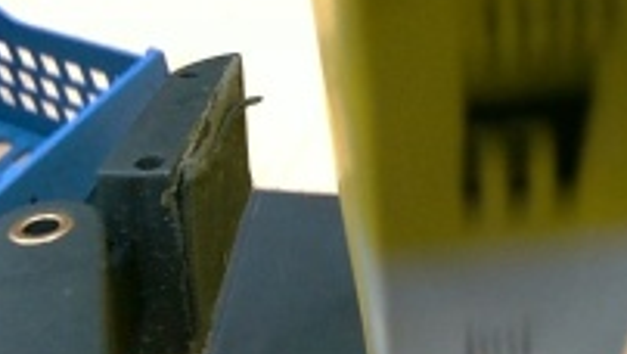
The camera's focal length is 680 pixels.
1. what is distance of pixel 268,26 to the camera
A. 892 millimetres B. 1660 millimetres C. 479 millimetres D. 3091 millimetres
C
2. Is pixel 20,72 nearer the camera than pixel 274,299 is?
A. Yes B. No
B
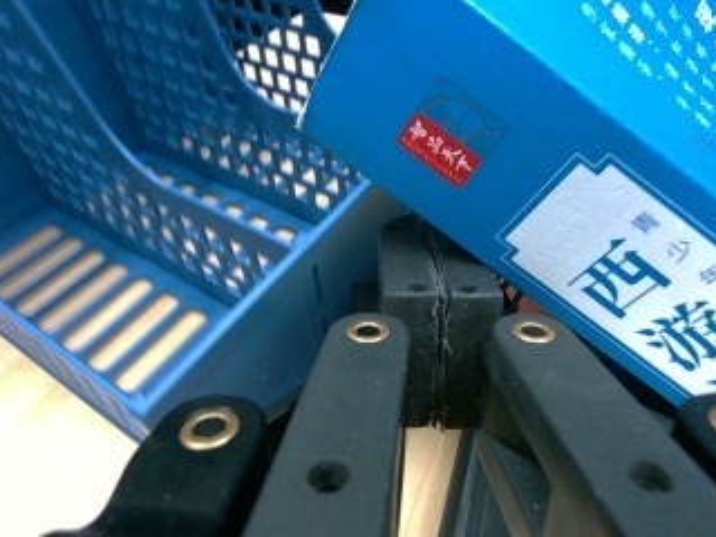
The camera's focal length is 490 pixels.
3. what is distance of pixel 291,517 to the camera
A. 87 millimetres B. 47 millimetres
B
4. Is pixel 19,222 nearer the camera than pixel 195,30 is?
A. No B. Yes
A
